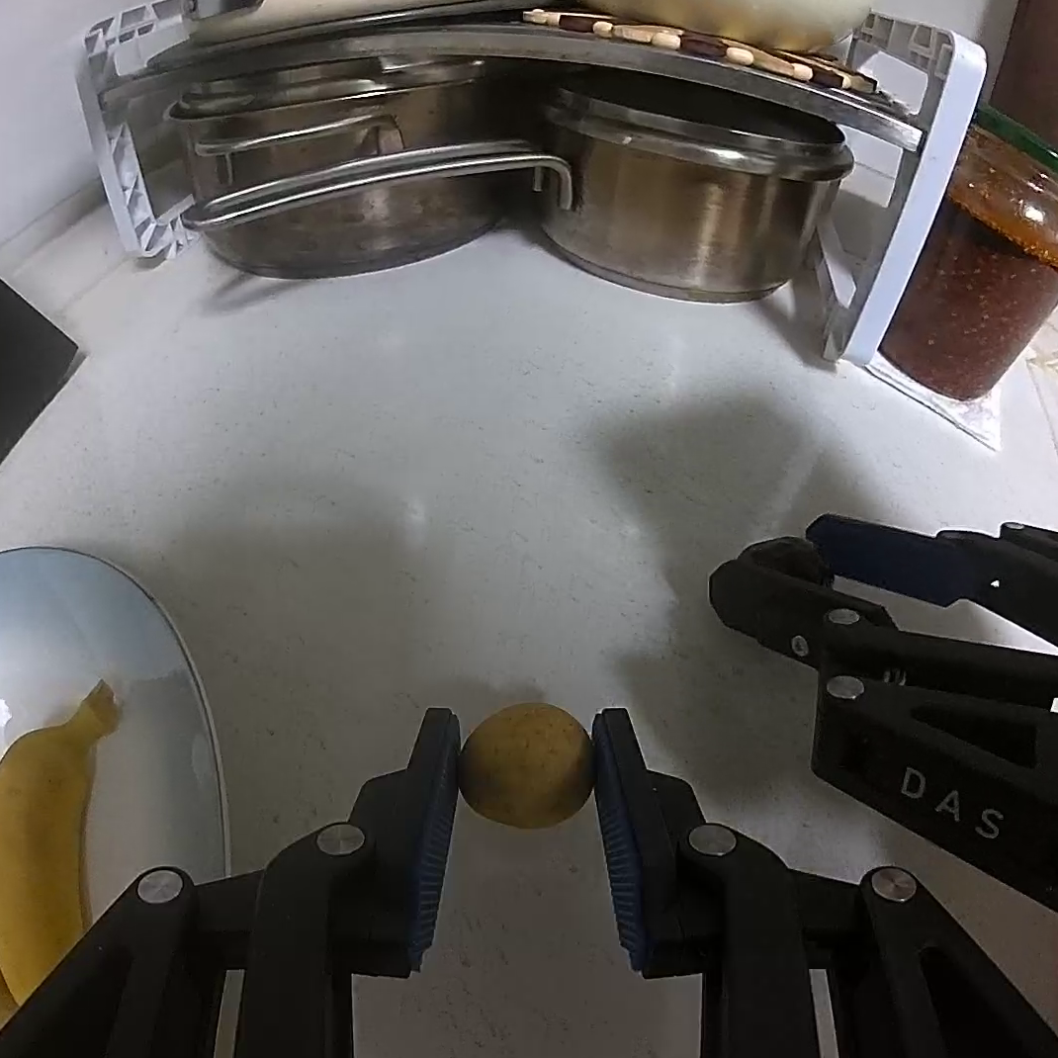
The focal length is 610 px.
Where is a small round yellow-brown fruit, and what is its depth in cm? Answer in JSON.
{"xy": [527, 765], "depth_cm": 10.8}
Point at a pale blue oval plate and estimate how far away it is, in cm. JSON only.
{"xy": [38, 593], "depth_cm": 14.7}
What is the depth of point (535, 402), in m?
0.222
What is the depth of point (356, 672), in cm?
16.3
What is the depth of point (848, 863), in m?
0.136
